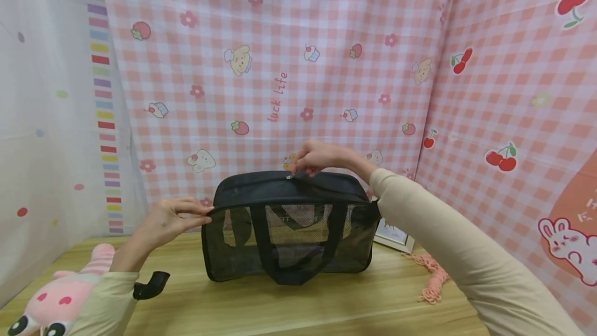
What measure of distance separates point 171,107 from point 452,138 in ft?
2.459

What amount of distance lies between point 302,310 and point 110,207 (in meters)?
0.597

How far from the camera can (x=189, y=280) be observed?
528mm

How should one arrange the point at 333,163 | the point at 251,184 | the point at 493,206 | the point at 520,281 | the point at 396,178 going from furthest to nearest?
the point at 493,206 > the point at 251,184 > the point at 333,163 > the point at 396,178 > the point at 520,281

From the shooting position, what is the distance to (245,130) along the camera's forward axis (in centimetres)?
62.9

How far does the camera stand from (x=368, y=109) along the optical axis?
683 mm

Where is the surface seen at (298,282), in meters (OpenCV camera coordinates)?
(-0.004, 0.271, 0.496)

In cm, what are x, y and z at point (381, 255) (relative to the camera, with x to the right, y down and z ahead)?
(22.7, 27.4, 65.6)

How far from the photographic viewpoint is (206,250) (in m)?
0.469

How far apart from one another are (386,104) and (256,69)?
38.0cm

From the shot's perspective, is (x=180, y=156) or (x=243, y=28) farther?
(x=180, y=156)

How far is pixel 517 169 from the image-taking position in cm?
48.9

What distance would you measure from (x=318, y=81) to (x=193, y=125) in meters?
0.351

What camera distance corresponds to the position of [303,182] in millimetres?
481

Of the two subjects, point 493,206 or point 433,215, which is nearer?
point 433,215

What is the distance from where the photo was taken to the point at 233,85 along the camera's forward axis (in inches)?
23.22

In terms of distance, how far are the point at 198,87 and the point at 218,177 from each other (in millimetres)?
268

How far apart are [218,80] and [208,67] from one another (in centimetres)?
3.8

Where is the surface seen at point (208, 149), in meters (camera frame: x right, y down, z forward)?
(-0.251, -0.056, 0.636)

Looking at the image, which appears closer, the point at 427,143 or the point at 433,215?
the point at 433,215

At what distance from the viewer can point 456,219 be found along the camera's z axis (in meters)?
0.267

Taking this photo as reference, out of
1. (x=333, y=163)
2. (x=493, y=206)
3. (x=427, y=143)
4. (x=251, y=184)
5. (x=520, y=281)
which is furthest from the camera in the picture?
(x=427, y=143)

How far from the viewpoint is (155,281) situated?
377 millimetres
